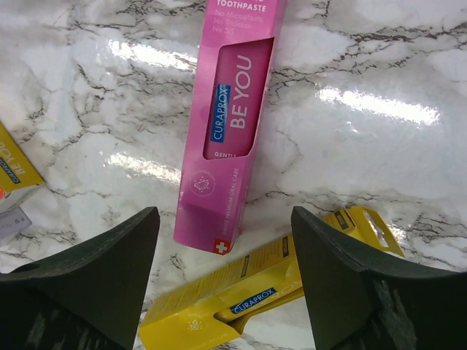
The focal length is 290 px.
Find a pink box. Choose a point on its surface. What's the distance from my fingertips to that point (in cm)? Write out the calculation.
Where the fingertips would meet: at (223, 214), depth ~ 14.9 cm
Pink box: at (241, 29), depth ~ 14.6 cm
Ahead = object depth - fingertip depth = 14.6 - 14.9 = -0.3 cm
Right of the fingertips ~ 0.9 cm
Down from the fingertips ~ -9.5 cm
Distance = sqrt(ahead**2 + right**2 + down**2) = sqrt((-0.3)**2 + 0.9**2 + (-9.5)**2) = 9.5 cm
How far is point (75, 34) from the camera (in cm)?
19.4
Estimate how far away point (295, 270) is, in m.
0.167
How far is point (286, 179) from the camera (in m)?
0.191
